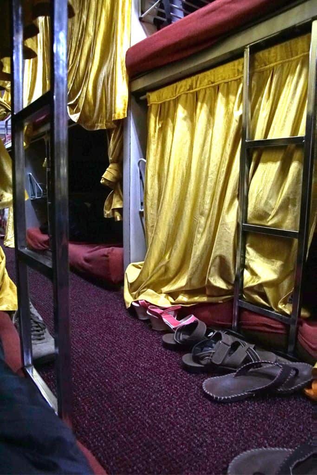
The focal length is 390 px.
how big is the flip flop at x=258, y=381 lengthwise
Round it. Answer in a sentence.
Lengthwise, the flip flop at x=258, y=381 comes in at around 11 in.
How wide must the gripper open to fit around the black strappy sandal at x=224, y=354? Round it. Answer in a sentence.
To grasp the black strappy sandal at x=224, y=354, the gripper must open about 4 in.
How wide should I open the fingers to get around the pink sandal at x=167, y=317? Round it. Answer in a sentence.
The span of the pink sandal at x=167, y=317 from edge to edge is 3 in.
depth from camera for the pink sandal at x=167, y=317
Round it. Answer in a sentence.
The distance between the lens and the pink sandal at x=167, y=317 is 51 in.
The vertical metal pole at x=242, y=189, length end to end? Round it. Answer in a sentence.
The longest visible dimension of the vertical metal pole at x=242, y=189 is 33 in.
